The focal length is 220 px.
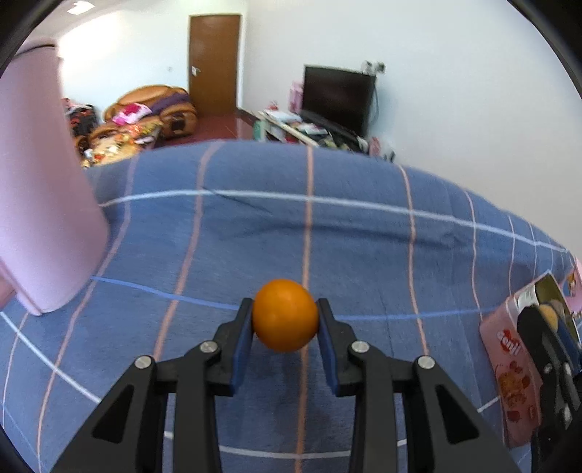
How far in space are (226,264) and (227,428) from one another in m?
0.114

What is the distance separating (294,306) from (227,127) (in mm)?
3411

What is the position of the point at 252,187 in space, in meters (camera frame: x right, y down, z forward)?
(-0.026, -0.049, 0.173)

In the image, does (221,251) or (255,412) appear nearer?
(255,412)

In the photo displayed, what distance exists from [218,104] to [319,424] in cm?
431.0

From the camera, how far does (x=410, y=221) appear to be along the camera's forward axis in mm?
171

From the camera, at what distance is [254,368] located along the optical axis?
0.118 meters

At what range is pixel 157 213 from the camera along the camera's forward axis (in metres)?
0.181

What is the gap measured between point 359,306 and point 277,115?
6.571 feet

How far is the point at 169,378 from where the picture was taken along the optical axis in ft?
0.202

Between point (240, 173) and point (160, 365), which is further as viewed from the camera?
point (240, 173)

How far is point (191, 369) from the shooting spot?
2.45 inches

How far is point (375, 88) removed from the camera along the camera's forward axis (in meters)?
1.013

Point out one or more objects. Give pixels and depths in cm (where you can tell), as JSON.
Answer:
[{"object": "tall pink kettle", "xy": [40, 204]}, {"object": "orange", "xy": [284, 320], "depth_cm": 9.8}, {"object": "blue checked cloth", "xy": [327, 226], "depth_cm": 17.1}]

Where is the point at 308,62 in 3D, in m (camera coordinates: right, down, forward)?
(0.226, -1.778, 1.563)

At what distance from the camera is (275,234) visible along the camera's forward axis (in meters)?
0.173

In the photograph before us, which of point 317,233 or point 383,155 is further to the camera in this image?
point 383,155

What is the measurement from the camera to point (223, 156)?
17.9 centimetres
